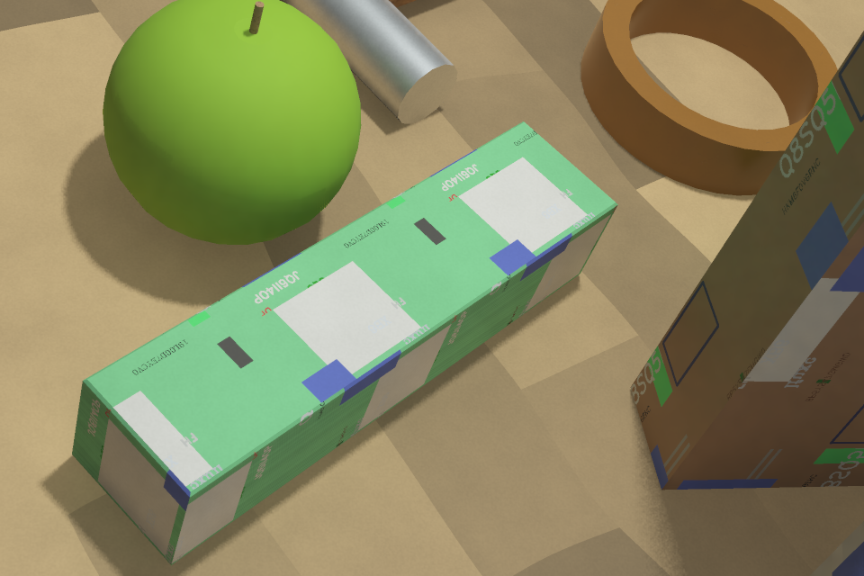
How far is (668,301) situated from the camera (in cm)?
49.1

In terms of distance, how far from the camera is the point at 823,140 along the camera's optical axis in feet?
1.187

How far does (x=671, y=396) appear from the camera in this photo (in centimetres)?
43.5

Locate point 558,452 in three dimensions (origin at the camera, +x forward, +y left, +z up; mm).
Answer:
(439, -38, -50)

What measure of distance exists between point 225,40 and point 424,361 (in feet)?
0.353

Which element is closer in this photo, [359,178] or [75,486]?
[75,486]

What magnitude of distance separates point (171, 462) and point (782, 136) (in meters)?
0.270

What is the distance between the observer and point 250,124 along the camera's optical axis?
40.3 cm

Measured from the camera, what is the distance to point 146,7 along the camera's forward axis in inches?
20.14

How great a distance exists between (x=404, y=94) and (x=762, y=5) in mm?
166

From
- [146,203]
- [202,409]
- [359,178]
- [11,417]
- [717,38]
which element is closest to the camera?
[202,409]

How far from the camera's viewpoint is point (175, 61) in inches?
15.97

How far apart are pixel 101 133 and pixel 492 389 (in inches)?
5.96

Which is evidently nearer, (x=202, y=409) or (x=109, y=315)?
(x=202, y=409)

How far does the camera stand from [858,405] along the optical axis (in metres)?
0.418

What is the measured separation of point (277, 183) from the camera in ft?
1.353

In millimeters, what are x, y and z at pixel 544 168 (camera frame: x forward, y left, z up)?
(460, -35, 38)
